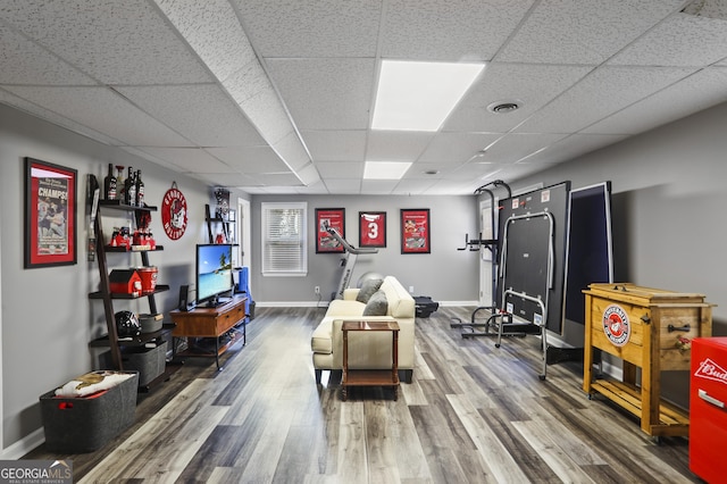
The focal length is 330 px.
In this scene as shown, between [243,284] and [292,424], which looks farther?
[243,284]

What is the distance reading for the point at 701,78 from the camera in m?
1.98

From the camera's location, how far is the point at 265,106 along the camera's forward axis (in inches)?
92.1

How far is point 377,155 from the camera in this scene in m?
3.69

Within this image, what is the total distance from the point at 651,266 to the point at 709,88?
1.53 metres

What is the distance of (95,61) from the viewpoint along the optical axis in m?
1.61

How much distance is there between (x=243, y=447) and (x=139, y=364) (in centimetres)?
134

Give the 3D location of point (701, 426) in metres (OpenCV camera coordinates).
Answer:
(1.93, 1.05, 1.90)

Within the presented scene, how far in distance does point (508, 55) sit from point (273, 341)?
4.21 metres

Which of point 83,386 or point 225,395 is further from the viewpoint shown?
point 225,395

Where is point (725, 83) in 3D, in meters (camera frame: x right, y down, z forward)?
(2.22, -0.97, 2.04)

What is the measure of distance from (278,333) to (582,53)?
15.4ft

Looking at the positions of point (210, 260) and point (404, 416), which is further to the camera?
point (210, 260)

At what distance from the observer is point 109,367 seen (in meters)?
2.86

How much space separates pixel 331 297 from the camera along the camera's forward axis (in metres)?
6.73

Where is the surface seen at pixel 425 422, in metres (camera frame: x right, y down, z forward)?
(0.47, 1.38, 2.54)

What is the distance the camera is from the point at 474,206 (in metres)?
7.05

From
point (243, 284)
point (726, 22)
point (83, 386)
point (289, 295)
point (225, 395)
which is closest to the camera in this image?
point (726, 22)

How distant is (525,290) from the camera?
3.93 meters

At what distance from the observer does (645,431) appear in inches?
91.6

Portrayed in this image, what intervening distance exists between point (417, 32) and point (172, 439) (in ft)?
9.67

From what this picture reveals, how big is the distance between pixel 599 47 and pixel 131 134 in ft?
10.5

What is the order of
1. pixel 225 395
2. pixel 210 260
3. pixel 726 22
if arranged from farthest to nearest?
1. pixel 210 260
2. pixel 225 395
3. pixel 726 22
